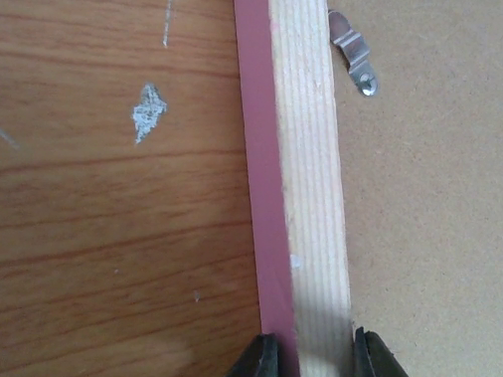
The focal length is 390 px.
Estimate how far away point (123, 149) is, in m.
0.084
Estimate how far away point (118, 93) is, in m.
0.084
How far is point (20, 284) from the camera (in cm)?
7.5
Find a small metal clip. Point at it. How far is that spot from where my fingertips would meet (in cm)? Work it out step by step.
Where the fingertips would meet: pixel (314, 358), depth ≈ 9.5 cm
Small metal clip: pixel (344, 36), depth ≈ 10.9 cm
Ahead = object depth - fingertip depth = 10.9 - 9.5 = 1.4 cm
Right of the fingertips ≈ 0.9 cm
Down from the fingertips ≈ -8.5 cm
Distance = sqrt(ahead^2 + right^2 + down^2) = sqrt(1.4^2 + 0.9^2 + (-8.5)^2) = 8.7 cm
